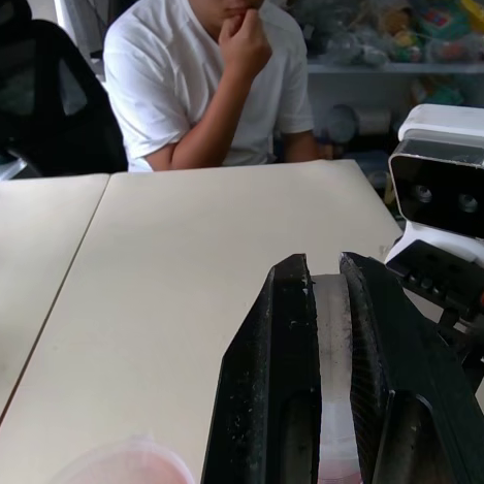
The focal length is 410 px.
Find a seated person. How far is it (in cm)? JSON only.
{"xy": [206, 81], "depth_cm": 81.2}
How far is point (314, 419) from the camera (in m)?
0.061
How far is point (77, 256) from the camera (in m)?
0.454
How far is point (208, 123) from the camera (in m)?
0.790
